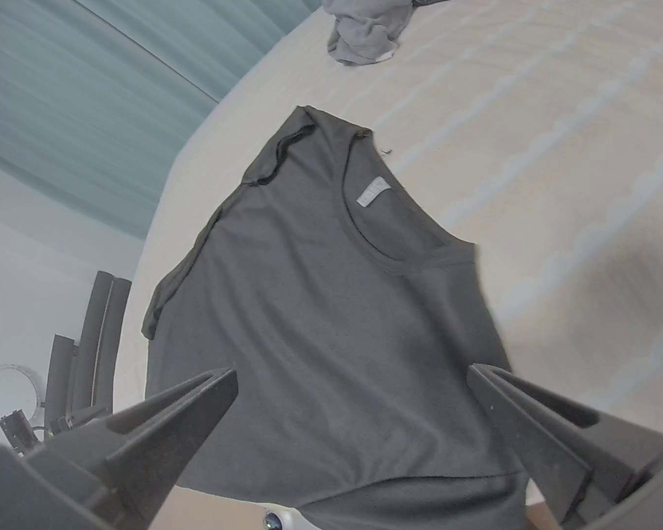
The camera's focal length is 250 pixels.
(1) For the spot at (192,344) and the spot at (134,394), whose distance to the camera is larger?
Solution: spot at (134,394)
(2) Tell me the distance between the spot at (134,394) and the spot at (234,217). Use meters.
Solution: 0.529
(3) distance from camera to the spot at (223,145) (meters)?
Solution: 0.631
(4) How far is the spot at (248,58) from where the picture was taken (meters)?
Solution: 1.155
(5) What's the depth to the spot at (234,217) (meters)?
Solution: 0.393
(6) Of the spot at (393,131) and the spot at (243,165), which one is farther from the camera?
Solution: spot at (243,165)
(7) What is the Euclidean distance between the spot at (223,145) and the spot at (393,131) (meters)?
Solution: 0.573
